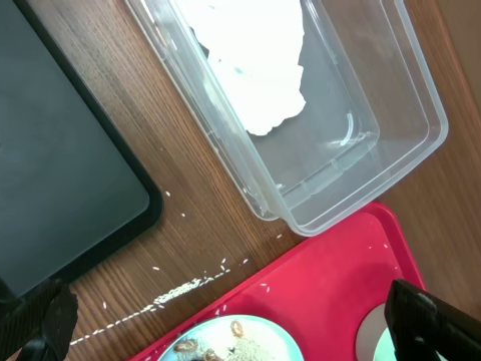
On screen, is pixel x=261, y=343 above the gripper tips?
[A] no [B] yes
A
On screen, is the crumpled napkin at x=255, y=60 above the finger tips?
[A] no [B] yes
B
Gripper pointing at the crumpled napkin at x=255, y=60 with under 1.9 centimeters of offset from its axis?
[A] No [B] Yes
A
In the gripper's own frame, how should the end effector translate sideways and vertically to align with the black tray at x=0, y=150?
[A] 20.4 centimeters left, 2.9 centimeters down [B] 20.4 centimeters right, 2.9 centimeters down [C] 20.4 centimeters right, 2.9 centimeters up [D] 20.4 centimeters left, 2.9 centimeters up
A
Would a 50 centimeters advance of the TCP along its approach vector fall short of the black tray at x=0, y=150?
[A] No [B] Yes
A
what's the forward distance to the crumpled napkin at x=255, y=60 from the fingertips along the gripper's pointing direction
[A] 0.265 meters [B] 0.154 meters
A
